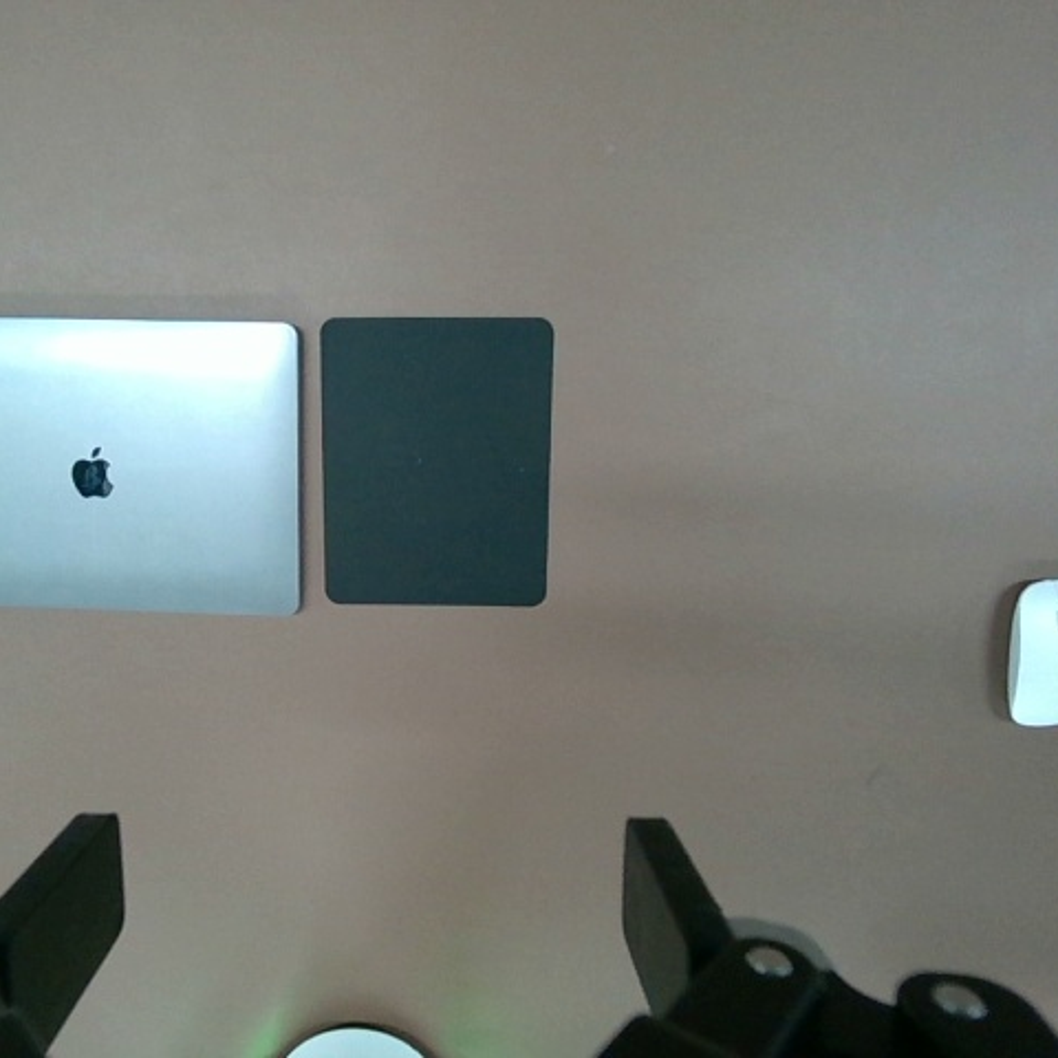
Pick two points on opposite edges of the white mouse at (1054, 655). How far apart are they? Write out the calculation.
Actual span ≈ 10.8 cm
Opposite edges: (1054, 580), (1054, 724)
Span in pixels = 724 − 580 = 144 px
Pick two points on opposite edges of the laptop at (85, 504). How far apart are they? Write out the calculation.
Actual span ≈ 21.0 cm
Opposite edges: (84, 606), (89, 320)
Span in pixels = √((89 − 84)² + (606 − 320)²) = 286 px
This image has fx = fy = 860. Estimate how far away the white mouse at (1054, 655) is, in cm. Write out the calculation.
Depth = focal length × actual span ÷ span in pixels = 860 × 10.8 ÷ 144 = 64.5 cm
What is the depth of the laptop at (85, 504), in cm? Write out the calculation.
Depth = focal length × actual span ÷ span in pixels = 860 × 21.0 ÷ 286 = 63.1 cm
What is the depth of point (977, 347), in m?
0.592
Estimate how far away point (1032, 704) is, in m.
0.621
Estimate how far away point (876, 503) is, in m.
0.615
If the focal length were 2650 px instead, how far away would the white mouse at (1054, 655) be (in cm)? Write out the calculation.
Depth = focal length × actual span ÷ span in pixels = 2650 × 10.8 ÷ 144 = 198.8 cm
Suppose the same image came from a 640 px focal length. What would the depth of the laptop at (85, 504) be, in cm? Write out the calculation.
Depth = focal length × actual span ÷ span in pixels = 640 × 21.0 ÷ 286 = 47.0 cm
